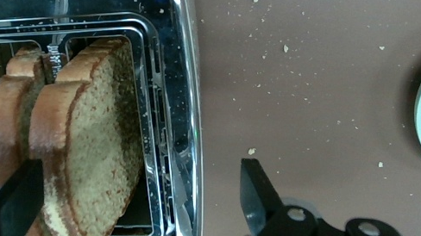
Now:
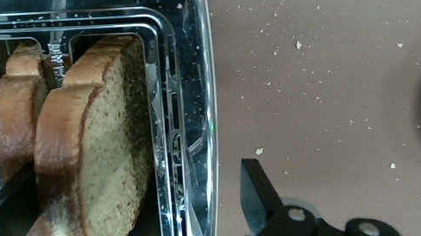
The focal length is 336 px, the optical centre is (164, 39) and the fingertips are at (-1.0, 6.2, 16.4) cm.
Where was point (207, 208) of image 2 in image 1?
[193, 195]
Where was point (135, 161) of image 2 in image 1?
[125, 153]
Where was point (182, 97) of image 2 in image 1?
[166, 92]
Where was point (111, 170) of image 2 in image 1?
[100, 159]
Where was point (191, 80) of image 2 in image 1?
[173, 76]
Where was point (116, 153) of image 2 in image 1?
[105, 144]
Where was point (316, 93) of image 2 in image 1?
[304, 94]
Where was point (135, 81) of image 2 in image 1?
[124, 80]
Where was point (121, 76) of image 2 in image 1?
[109, 75]
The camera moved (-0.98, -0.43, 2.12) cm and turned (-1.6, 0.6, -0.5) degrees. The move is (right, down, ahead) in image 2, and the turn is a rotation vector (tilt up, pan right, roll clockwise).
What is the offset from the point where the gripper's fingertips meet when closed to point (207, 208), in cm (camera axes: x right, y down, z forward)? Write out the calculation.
Same point in image 1: (193, 195)
Lens distortion: small
With the camera's turn undone = (193, 195) rotated by (1.6, -0.6, 0.5) degrees = (188, 184)
Parallax in y = 184 - 208 = -24 px
Pixels from centre = 184 - 39 = 145 px
Depth = (focal length · move down - pixels from centre · move ahead) / parallax = (336 · (-0.43) - 145 · 2.12) / (-24) = (-144.48 - 307.4) / (-24) = -451.88 / (-24) = 18.8 cm
Right of the camera = (x - centre x) · depth / focal length = (207 - 164) · 18.8 / 336 = 2.4 cm
Down from the camera = (y - centre y) · depth / focal length = (208 - 39) · 18.8 / 336 = 9.5 cm
Offset = (right, down, depth) - fingertips = (2.4, 9.5, 18.8) - (-1.0, 6.2, 16.4) = (3.4, 3.3, 2.4) cm
Between the fingers? no
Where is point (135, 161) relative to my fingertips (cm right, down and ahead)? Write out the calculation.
Same point in image 1: (125, 153)
Lens distortion: small
With the camera's turn undone = (125, 153) rotated by (1.6, -0.6, 0.5) degrees = (121, 142)
Parallax in y = 142 - 161 = -19 px
Pixels from centre = 142 - 39 = 103 px
Depth = (focal length · move down - pixels from centre · move ahead) / parallax = (336 · (-0.43) - 103 · 2.12) / (-19) = (-144.48 - 218.36) / (-19) = -362.84 / (-19) = 19.1 cm
Right of the camera = (x - centre x) · depth / focal length = (135 - 164) · 19.1 / 336 = -1.6 cm
Down from the camera = (y - centre y) · depth / focal length = (161 - 39) · 19.1 / 336 = 6.9 cm
Offset = (right, down, depth) - fingertips = (-1.6, 6.9, 19.1) - (-1.0, 6.2, 16.4) = (-0.6, 0.7, 2.7) cm
Between the fingers? no
